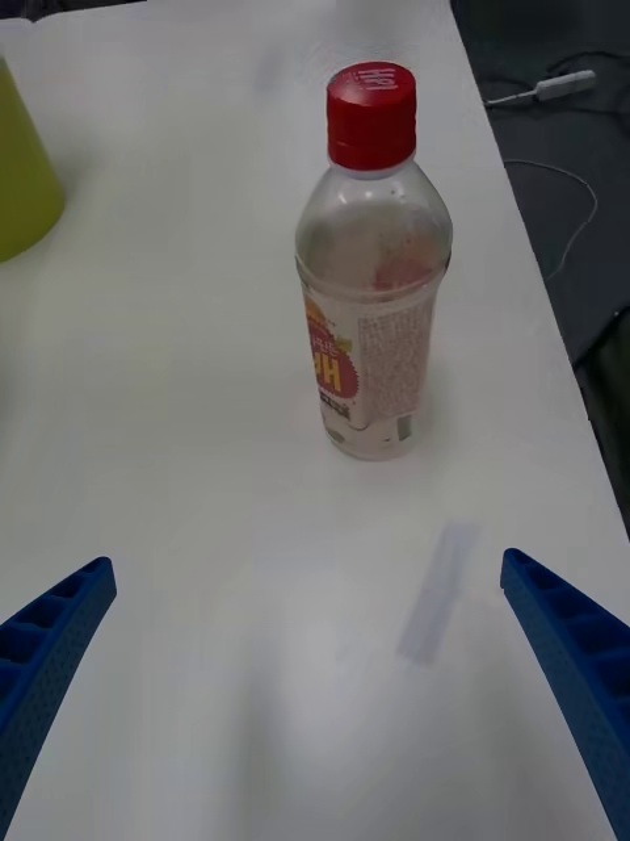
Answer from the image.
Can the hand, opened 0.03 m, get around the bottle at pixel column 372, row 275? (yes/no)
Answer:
No.
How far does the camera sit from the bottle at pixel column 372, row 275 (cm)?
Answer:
20.4 cm.
